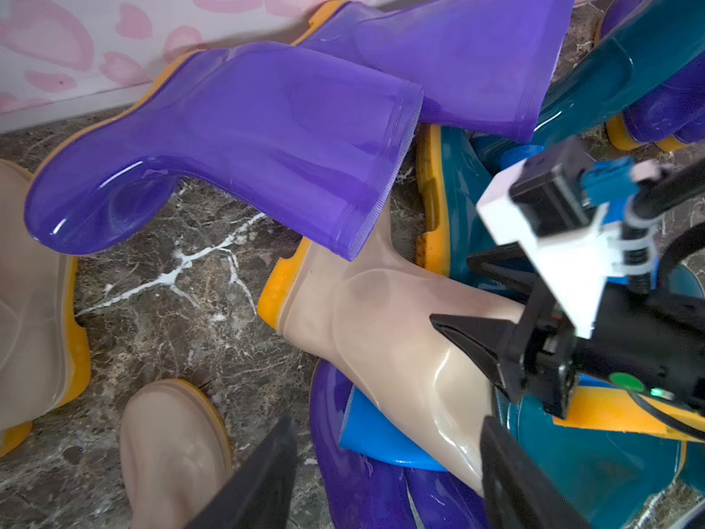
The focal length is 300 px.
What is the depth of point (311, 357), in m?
0.341
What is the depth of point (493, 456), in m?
0.083
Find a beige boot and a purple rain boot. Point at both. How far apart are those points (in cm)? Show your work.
Beige boot: pixel (175, 445), depth ≈ 26.3 cm
Purple rain boot: pixel (272, 120), depth ≈ 27.9 cm
Gap across the image ≈ 29.0 cm
Depth gap = 27.9 − 26.3 = 1.6 cm
Straight-line distance = √(gap across the image² + depth gap²) = √(29.0² + 1.6²) = 29.0 cm
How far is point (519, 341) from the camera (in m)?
0.165
